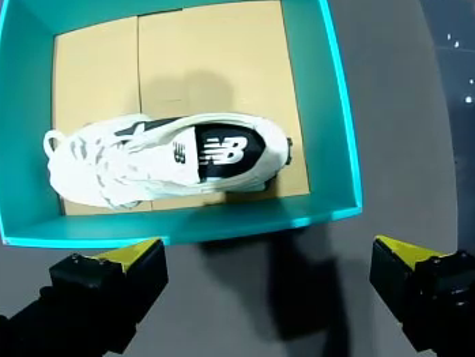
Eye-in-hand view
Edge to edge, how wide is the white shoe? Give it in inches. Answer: 3 inches.
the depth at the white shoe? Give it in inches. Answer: 10 inches.
